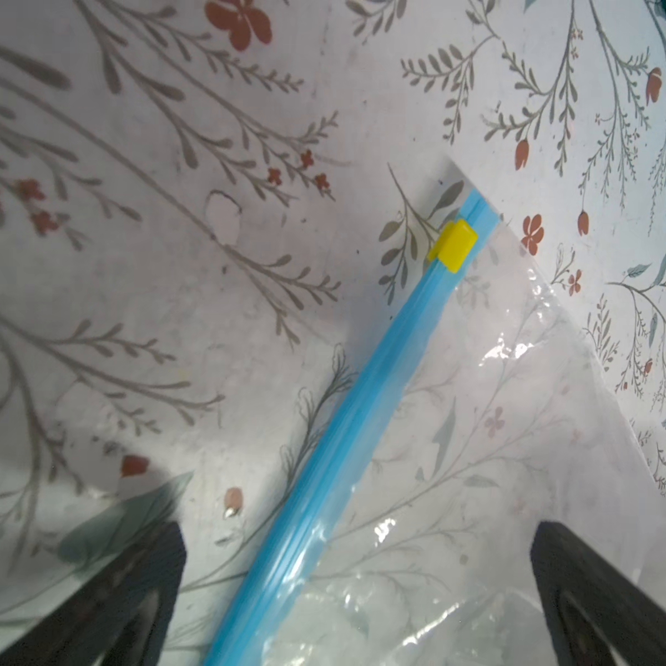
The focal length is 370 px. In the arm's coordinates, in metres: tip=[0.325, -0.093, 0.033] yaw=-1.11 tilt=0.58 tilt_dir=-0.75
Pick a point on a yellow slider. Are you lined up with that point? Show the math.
Yellow slider: at (454, 247)
Where the gripper would land: (302, 473)
Gap right in the image ≈ 0.053 m
Gap up in the image ≈ 0.065 m
Image right, in the arm's axes = (cos(yaw), sin(yaw)) = (cos(-1.11), sin(-1.11)) = (0.445, -0.896)
Image up, in the arm's axes = (-sin(yaw), cos(yaw)) = (0.896, 0.445)
Move = gap right × image right + gap up × image up = 0.053 × (0.445, -0.896) + 0.065 × (0.896, 0.445) = (0.082, -0.019) m
Target = tip + move = (0.325, -0.093) + (0.082, -0.019) = (0.407, -0.112) m
Length of the move = √(0.082² + (-0.019)²) = 0.084 m
Lined up (within 0.02 m)? 0.084 ≥ 0.02, so no
